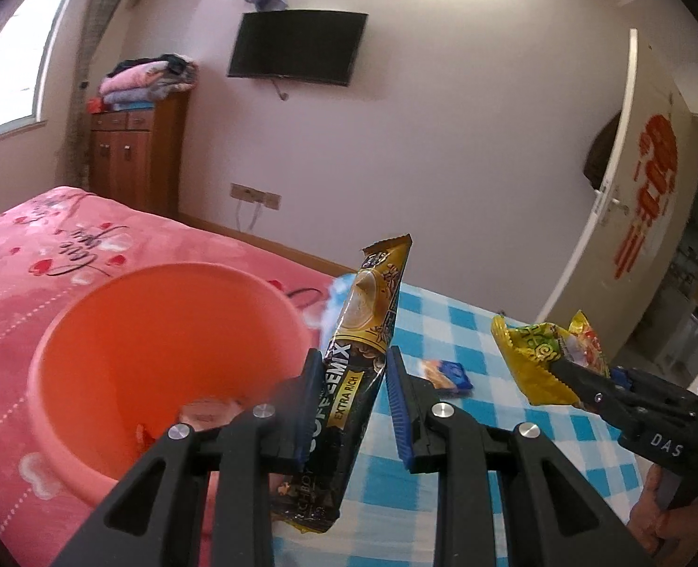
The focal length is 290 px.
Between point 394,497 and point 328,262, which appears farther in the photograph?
point 328,262

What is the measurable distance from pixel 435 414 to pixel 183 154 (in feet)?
6.93

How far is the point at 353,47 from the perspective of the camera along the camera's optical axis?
102.5cm

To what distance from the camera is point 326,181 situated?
1.48 meters

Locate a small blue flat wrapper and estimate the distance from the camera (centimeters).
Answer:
[445, 375], 35.7 centimeters

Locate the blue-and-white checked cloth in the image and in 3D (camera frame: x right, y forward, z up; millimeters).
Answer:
[518,410], at (250, 341, -187)

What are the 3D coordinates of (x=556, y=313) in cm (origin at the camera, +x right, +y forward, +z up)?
(95.8, 107.9, -13.7)

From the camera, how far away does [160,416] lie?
22.9cm

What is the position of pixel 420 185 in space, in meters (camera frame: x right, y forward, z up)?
(0.363, 1.370, 0.498)

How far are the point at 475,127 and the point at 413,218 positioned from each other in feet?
1.93

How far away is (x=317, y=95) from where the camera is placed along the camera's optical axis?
1264mm

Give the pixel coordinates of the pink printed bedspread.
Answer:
(53, 240)

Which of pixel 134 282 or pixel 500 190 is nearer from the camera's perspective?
pixel 134 282

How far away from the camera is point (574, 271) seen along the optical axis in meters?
0.97

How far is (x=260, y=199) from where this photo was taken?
162.5 cm

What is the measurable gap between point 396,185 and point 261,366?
52.38 inches

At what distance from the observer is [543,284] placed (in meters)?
1.43

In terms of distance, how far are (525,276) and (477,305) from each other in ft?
1.11

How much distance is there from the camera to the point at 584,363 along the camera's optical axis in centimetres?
12.7

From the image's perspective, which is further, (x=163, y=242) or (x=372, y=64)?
(x=372, y=64)
